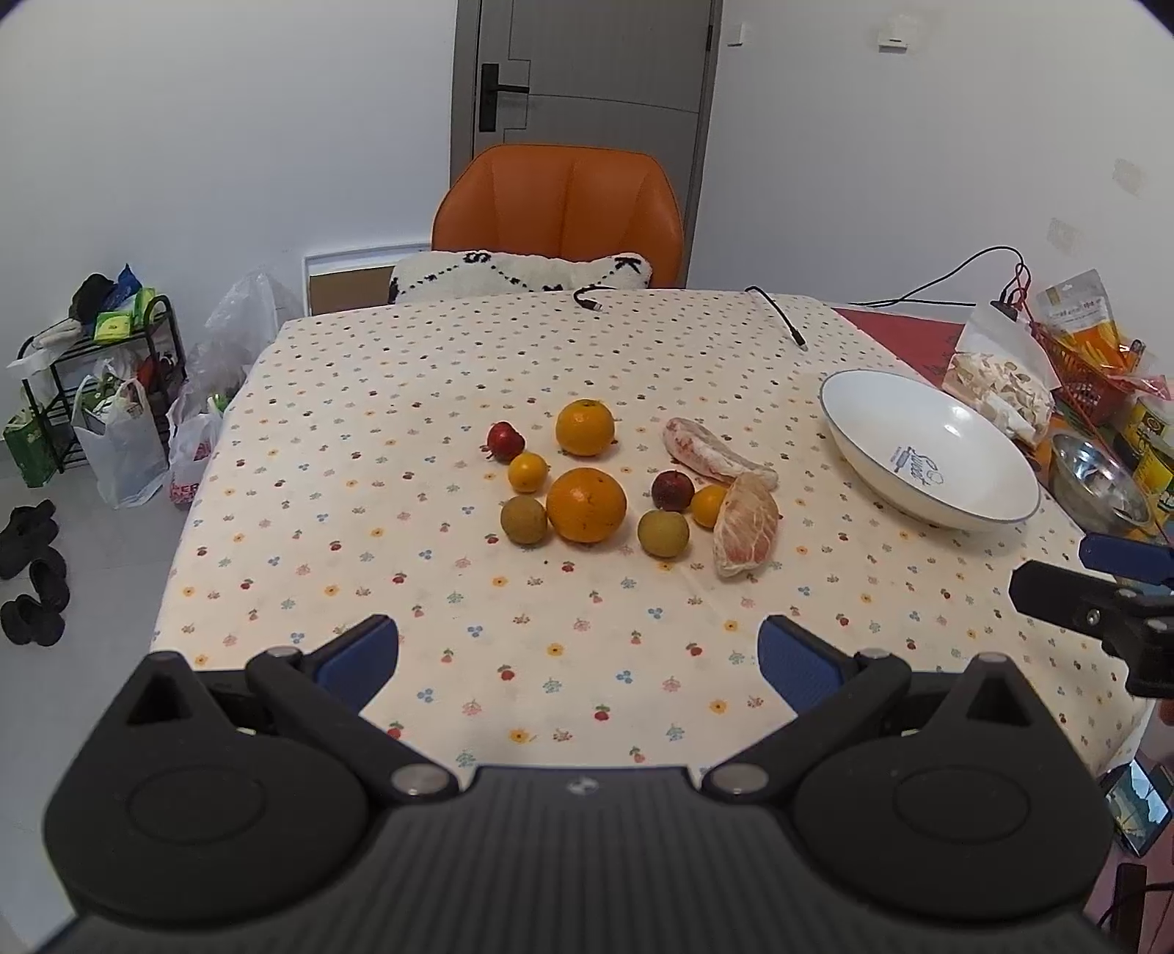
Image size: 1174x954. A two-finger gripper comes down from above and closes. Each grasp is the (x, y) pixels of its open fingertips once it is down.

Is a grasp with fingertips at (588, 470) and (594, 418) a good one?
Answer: Yes

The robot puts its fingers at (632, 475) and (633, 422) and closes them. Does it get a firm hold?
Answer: No

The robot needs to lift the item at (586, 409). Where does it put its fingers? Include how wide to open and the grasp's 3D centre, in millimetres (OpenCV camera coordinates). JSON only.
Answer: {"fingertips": [[544, 446], [624, 444]], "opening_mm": 55, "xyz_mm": [2, -30, 365]}

